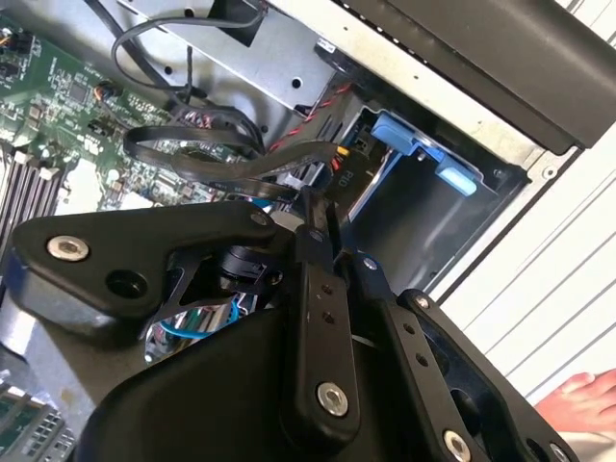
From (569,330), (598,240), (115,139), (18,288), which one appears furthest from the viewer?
(569,330)

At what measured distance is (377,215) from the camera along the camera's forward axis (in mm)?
271

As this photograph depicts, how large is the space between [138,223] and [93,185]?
0.26 meters

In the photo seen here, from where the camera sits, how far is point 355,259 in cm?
12.5

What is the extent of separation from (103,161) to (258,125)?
0.13 meters

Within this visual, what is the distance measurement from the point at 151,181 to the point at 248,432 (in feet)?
0.92

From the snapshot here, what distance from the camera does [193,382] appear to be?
0.07m

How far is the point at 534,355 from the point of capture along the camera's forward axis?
1.261ft

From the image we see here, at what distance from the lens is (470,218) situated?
169 mm

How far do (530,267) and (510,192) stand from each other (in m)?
0.23

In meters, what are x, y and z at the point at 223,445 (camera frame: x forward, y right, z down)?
(0.058, -0.013, 0.033)

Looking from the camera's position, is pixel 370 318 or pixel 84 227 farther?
pixel 370 318

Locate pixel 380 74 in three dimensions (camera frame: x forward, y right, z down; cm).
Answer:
(12.7, 2.5, -5.2)

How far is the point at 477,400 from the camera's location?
3.65 inches

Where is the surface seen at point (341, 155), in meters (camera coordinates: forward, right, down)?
(0.154, 0.014, -0.030)

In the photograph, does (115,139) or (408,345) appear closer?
(408,345)

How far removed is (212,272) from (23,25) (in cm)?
29.1

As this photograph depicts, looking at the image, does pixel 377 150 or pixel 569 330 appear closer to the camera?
pixel 377 150

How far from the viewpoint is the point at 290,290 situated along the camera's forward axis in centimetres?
9.7

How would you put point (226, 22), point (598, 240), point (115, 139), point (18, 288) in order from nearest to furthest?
point (18, 288) → point (226, 22) → point (115, 139) → point (598, 240)

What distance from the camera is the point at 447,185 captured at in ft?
0.68

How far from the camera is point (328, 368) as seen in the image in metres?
0.07

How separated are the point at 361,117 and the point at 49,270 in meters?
0.12
